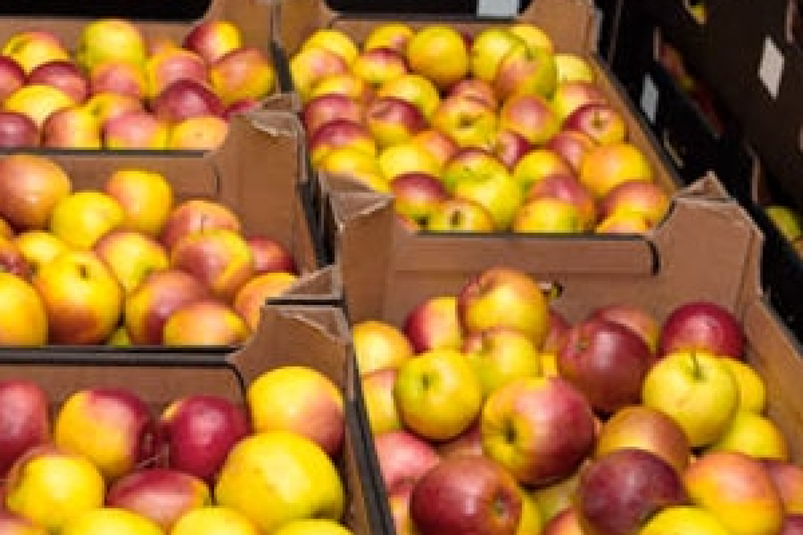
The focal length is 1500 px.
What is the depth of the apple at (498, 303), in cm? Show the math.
Opposite edges: (458, 307), (549, 307)
True size ~ 11.1 cm
Size in pixels = 549 - 458 = 91 px
Distance = focal length * true size / size in pixels = 1500 * 11.1 / 91 = 183.0 cm
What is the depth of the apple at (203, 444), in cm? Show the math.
Opposite edges: (159, 431), (248, 431)
True size ~ 9.2 cm
Size in pixels = 248 - 159 = 89 px
Distance = focal length * true size / size in pixels = 1500 * 9.2 / 89 = 155.1 cm
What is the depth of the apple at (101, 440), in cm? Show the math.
Opposite edges: (52, 433), (151, 433)
True size ~ 10.2 cm
Size in pixels = 151 - 52 = 99 px
Distance = focal length * true size / size in pixels = 1500 * 10.2 / 99 = 154.5 cm
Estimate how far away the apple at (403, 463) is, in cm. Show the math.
Opposite edges: (390, 431), (407, 491)
True size ~ 6.9 cm
Size in pixels = sqrt((407 - 390)**2 + (491 - 431)**2) = 62 px
Distance = focal length * true size / size in pixels = 1500 * 6.9 / 62 = 166.9 cm
